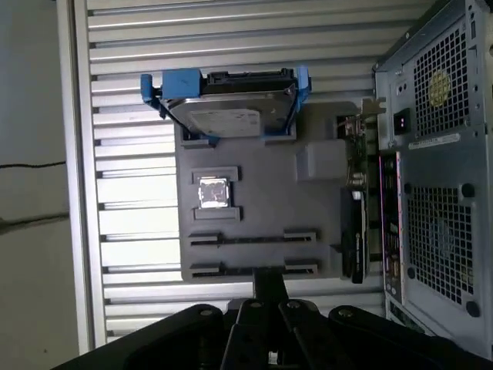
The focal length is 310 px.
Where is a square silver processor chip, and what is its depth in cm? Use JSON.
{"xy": [212, 189], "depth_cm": 34.6}
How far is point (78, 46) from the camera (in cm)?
36.8
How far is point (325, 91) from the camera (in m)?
0.360
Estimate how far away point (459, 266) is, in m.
0.224
